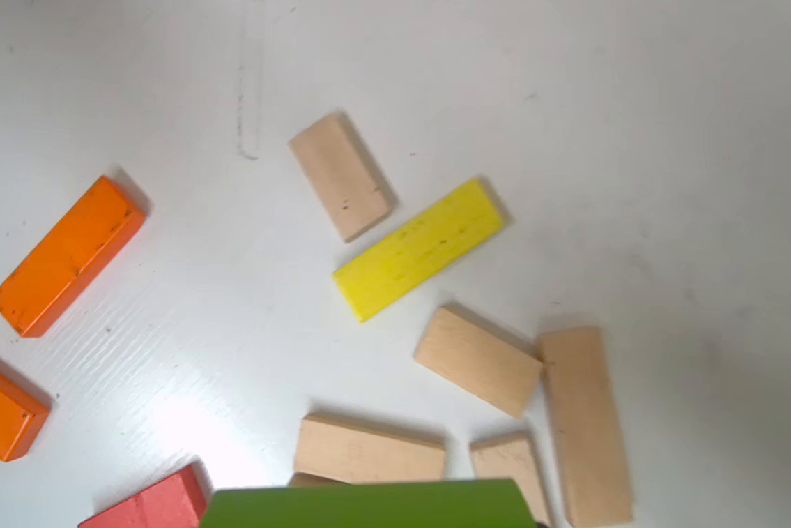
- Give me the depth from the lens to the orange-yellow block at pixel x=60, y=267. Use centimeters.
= 24.9
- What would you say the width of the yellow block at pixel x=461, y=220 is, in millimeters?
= 29
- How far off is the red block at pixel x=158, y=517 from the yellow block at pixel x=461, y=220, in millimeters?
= 209
